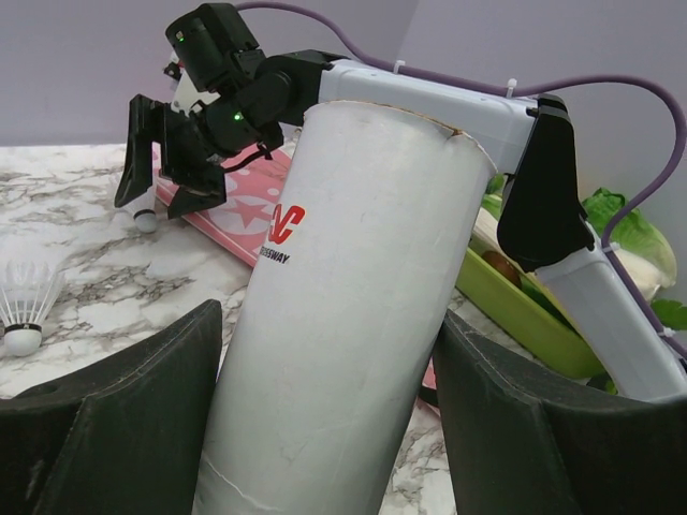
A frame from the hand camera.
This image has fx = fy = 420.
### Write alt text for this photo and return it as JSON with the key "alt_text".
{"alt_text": "A gripper holding a white tube above a marble-patterned table, with a robot arm, shuttlecocks and leafy vegetables nearby"}

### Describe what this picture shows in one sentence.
Black gripper fingers hold a white cylindrical tube over a marble-patterned table, with shuttlecocks, a white and black robot arm, and a green container of vegetables in view.

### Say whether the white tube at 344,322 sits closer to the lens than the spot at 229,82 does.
yes

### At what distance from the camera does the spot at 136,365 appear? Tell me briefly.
I'd say 9.2 centimetres.

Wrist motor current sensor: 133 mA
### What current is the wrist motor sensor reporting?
The wrist motor sensor is reporting 133 mA.

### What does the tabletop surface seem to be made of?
It seems to be made of white marble or a marble-patterned material.

